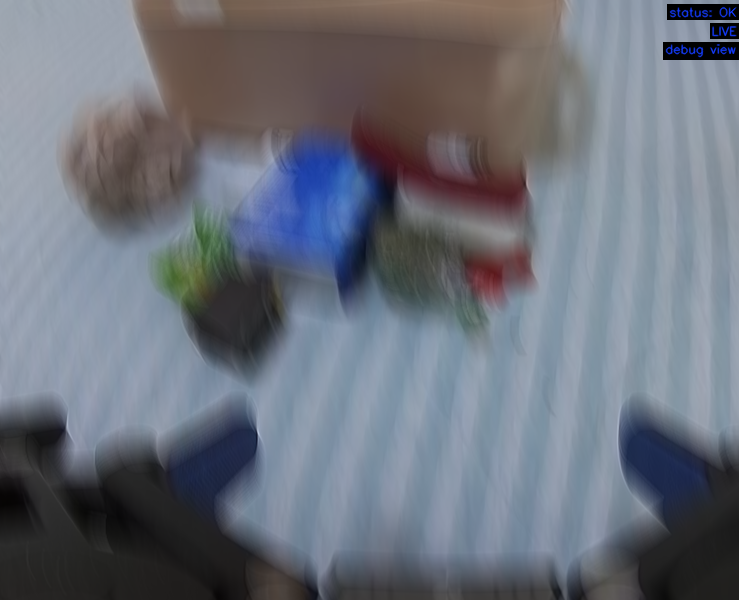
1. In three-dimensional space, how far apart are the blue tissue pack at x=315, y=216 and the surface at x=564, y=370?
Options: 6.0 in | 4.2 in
6.0 in
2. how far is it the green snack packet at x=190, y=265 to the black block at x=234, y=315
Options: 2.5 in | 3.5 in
2.5 in
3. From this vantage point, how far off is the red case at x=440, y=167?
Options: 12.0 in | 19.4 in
12.0 in
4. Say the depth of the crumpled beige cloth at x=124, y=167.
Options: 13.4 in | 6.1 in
13.4 in
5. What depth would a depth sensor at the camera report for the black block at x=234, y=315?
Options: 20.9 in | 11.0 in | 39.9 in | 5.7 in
11.0 in
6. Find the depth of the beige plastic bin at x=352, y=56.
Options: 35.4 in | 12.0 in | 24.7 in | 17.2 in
12.0 in
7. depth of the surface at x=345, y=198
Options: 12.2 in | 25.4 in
12.2 in
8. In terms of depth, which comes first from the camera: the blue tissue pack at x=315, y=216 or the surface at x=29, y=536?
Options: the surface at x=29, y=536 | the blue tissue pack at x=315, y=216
the surface at x=29, y=536
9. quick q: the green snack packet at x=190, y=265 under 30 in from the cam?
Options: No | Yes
Yes
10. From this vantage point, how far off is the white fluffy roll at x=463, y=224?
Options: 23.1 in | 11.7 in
11.7 in
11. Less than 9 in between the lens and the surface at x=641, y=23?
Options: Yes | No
No
